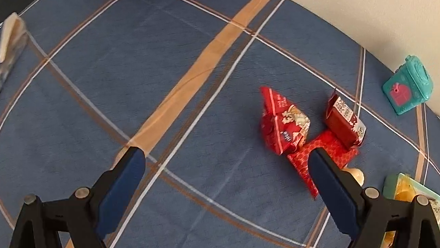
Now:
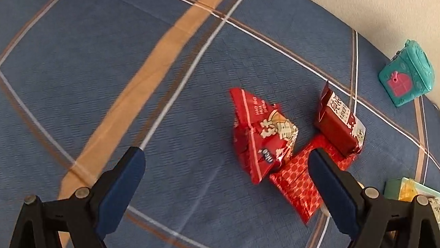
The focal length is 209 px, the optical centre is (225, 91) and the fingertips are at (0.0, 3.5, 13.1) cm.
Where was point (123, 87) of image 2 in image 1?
[174, 84]
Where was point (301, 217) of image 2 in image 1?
[311, 194]
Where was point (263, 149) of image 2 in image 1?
[284, 131]
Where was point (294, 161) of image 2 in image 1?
[306, 146]
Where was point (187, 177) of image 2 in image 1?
[223, 155]
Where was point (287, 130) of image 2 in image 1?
[301, 119]
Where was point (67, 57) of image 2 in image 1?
[123, 57]
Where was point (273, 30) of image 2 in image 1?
[293, 46]
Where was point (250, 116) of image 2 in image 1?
[275, 107]
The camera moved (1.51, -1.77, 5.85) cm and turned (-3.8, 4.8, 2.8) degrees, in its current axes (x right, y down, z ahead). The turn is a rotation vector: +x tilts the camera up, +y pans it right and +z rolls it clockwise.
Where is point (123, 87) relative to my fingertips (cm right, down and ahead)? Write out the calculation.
Match in image 1: (174, 84)
Lens distortion: too large to triangulate
Estimated depth ≈ 18.3 cm
Right of the camera ≈ -9.8 cm
Down from the camera ≈ -0.3 cm
From the fingertips = (right, down, depth) - fingertips = (-9.8, -0.3, 18.3) - (0.0, 3.5, 13.1) = (-9.8, -3.8, 5.2) cm
Would closing now pinch that exact spot? no
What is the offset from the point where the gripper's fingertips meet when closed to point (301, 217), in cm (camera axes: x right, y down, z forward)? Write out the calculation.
Match in image 1: (311, 194)
Lens distortion: too large to triangulate
Estimated depth ≈ 14.6 cm
Right of the camera ≈ 6.5 cm
Down from the camera ≈ 10.8 cm
From the fingertips = (right, down, depth) - fingertips = (6.5, 10.8, 14.6) - (0.0, 3.5, 13.1) = (6.5, 7.3, 1.5) cm
Would closing now pinch that exact spot? no
